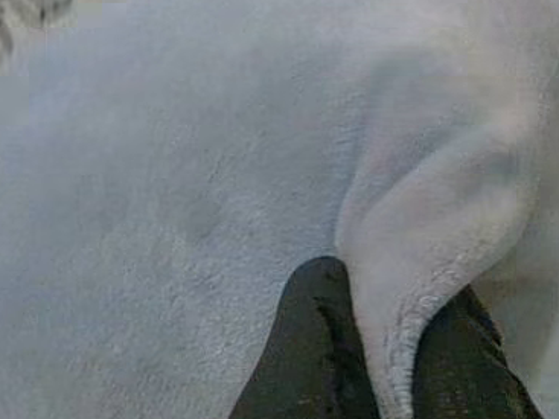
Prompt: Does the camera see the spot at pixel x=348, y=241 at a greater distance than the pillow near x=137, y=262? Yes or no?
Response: No.

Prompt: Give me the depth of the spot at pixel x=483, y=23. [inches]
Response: Approx. 5 inches.

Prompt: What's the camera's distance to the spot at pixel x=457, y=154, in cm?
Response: Approx. 9 centimetres.

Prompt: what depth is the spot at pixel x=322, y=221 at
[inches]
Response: Approx. 4 inches.

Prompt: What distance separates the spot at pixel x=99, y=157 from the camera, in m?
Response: Approx. 0.14 metres.

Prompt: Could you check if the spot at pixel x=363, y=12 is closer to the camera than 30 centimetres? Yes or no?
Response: Yes.

